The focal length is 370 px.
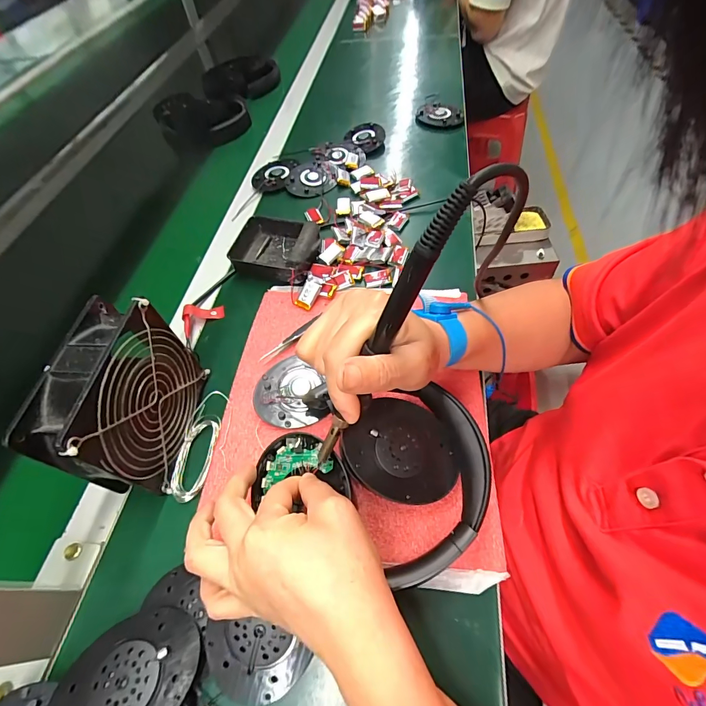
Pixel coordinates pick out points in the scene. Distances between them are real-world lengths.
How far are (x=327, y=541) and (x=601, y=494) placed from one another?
19.3 centimetres

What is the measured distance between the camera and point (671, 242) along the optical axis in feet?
0.844

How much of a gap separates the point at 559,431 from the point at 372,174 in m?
0.427

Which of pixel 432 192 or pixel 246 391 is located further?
pixel 432 192

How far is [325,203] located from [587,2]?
105.5 cm

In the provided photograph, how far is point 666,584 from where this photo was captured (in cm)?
19.3

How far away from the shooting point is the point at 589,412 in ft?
0.959

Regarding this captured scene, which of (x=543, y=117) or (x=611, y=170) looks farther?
(x=611, y=170)

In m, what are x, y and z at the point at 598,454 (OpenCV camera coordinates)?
(0.177, 0.074, 0.267)

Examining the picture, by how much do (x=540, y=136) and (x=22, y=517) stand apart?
5.131 ft

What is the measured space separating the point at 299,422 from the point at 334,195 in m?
0.364

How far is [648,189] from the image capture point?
4.440ft

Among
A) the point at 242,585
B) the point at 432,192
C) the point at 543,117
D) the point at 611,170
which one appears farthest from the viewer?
the point at 611,170

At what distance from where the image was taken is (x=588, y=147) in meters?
1.274

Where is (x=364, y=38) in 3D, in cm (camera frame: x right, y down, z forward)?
(3.1, -86.0, 101.2)

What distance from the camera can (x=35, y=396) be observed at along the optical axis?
23.5cm

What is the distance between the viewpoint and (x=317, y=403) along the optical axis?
11.90 inches

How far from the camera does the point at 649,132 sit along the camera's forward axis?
1.277m

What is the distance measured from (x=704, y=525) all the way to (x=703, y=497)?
0.045ft

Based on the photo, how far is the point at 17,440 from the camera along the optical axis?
22.2 cm

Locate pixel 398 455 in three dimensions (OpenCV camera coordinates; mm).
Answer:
(34, 75, 272)

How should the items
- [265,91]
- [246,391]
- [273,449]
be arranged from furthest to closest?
[265,91] → [246,391] → [273,449]

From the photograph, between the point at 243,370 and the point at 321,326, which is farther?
the point at 243,370
